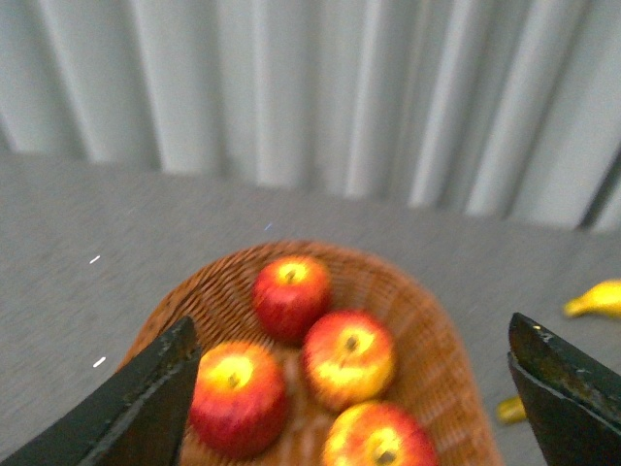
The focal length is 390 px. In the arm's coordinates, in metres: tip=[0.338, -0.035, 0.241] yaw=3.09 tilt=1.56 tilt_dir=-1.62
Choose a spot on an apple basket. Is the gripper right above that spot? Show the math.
Apple basket: pixel (441, 360)
Spot straight below the gripper: below the image
Error right in the image ~ 0.102 m
Error up in the image ~ 0.122 m
Image right, in the arm's axes = (cos(yaw), sin(yaw)) = (cos(3.09), sin(3.09)) = (-0.999, 0.052)
Image up, in the arm's axes = (-sin(yaw), cos(yaw)) = (-0.052, -0.999)
Move = error right * image right + error up * image up = 0.102 * (-0.999, 0.052) + 0.122 * (-0.052, -0.999) = (-0.108, -0.117) m
New position = tip + move = (0.338, -0.035) + (-0.108, -0.117) = (0.230, -0.152) m
Length of the move = sqrt((-0.108)**2 + (-0.117)**2) = 0.159 m
Lined up (within 0.02 m)? 0.159 >= 0.02, so no
